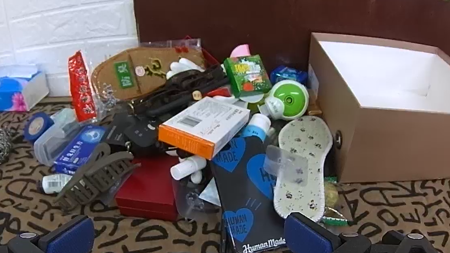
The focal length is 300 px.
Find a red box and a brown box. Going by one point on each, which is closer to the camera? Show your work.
Red box: at (145, 195), depth ≈ 33.1 cm
Brown box: at (408, 115), depth ≈ 28.4 cm
Comparison: 28.4 < 33.1
Closer: brown box
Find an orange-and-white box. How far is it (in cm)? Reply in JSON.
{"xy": [208, 124], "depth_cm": 34.1}
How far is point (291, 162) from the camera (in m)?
0.350
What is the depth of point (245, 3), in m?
0.493
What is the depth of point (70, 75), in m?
0.410
